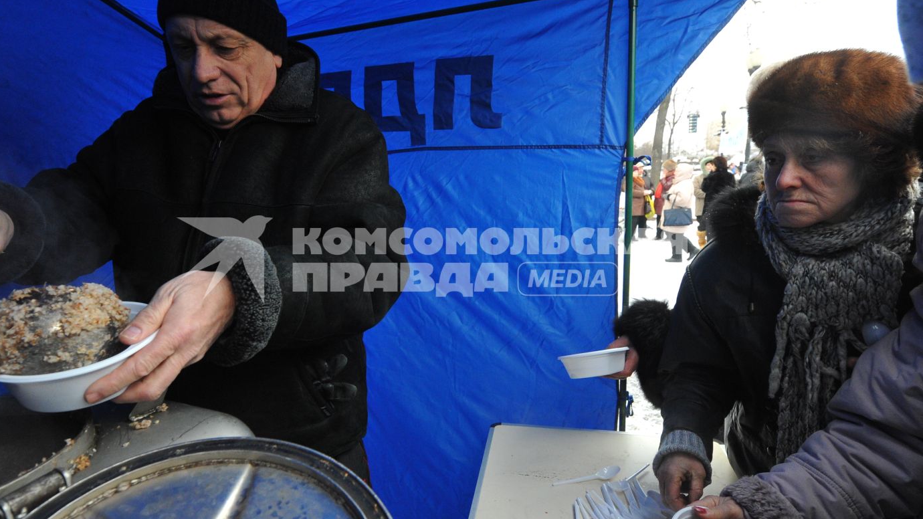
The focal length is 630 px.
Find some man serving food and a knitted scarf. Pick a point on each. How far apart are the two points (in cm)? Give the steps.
Man serving food: at (206, 213), depth ≈ 103.4 cm
Knitted scarf: at (831, 304), depth ≈ 95.6 cm
Difference across the image ≈ 98.5 cm
Depth difference = 103.4 − 95.6 = 7.8 cm
Distance = √(difference across the image² + depth difference²) = √(98.5² + 7.8²) = 98.8 cm
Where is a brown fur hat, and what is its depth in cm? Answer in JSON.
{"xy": [843, 108], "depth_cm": 95.1}
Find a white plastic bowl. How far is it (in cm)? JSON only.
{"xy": [67, 380], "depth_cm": 63.0}
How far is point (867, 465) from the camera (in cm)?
83.8
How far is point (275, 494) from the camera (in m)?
0.607
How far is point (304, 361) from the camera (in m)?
1.009
